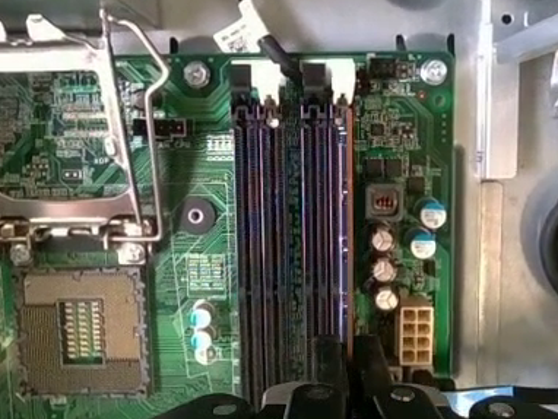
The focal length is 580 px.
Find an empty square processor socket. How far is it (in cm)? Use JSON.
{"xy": [79, 326], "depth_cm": 18.4}
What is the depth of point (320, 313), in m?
0.169
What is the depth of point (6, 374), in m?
0.187
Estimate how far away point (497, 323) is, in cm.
20.0
